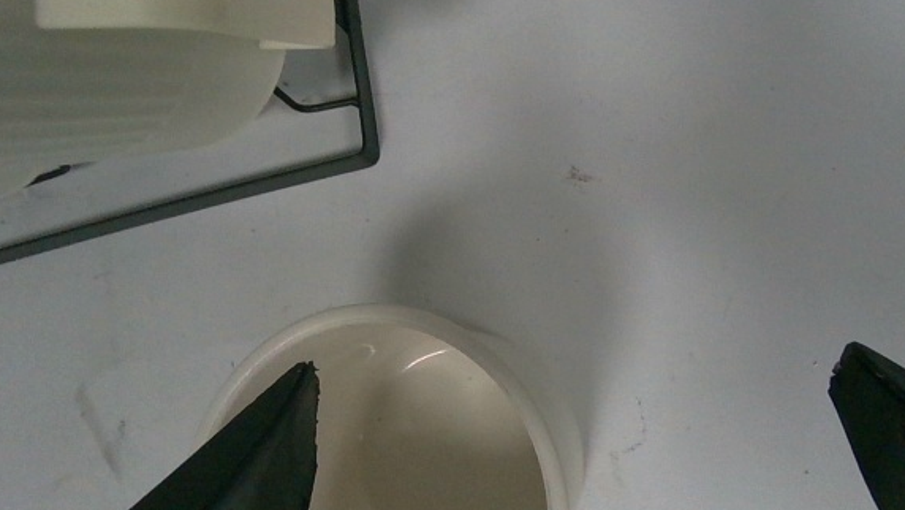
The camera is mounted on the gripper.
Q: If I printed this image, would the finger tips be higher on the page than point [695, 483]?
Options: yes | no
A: yes
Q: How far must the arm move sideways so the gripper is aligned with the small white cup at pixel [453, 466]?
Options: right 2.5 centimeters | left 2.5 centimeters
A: left 2.5 centimeters
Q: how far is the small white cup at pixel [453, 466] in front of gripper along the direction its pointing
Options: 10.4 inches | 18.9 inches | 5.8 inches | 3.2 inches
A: 3.2 inches
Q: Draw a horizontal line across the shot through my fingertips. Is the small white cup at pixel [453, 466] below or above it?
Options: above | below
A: below
